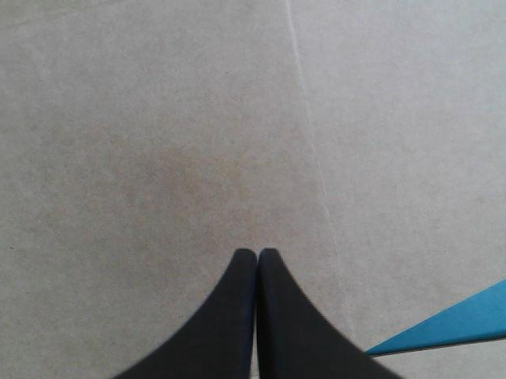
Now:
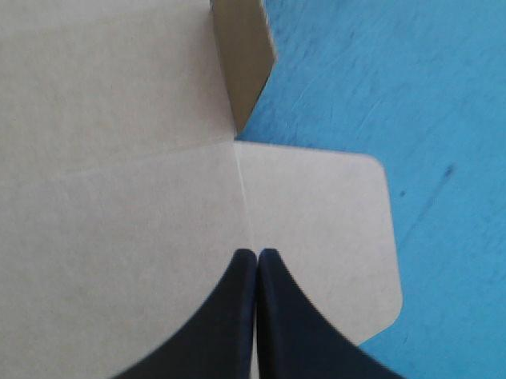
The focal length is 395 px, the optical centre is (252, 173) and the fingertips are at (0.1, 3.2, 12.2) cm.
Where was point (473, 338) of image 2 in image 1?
out of view
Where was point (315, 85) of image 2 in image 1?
out of view
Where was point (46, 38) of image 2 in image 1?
out of view
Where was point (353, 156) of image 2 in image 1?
out of view
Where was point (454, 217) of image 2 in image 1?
out of view
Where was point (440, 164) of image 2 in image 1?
out of view
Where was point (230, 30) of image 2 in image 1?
out of view
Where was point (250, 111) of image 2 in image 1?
out of view
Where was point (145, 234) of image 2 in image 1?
[136, 133]
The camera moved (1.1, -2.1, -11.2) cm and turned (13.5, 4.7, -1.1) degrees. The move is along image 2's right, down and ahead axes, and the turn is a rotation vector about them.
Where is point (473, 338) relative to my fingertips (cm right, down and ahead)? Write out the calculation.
Same point in image 1: out of view, so can't triangulate
Depth by eye ≈ 29.4 cm
Right of the camera ≈ 16.3 cm
Down from the camera ≈ 12.2 cm
Offset = (right, down, depth) − fingertips = (16.3, 12.2, 29.4) − (0.1, 3.2, 12.2) = (16.2, 9.0, 17.2) cm
Is that point where the fingertips would close? no
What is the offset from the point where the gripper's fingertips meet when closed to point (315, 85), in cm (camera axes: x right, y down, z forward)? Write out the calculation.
Same point in image 1: out of view, so can't triangulate
Depth by eye ≈ 28.0 cm
Right of the camera = (x − centre x) × depth ÷ focal length = (315 − 252) × 28.0 ÷ 395 = 4.5 cm
Down from the camera = (y − centre y) × depth ÷ focal length = (85 − 173) × 28.0 ÷ 395 = -6.2 cm
Offset = (right, down, depth) − fingertips = (4.5, -6.2, 28.0) − (0.1, 3.2, 12.2) = (4.4, -9.4, 15.8) cm
Is that point where the fingertips would close? no
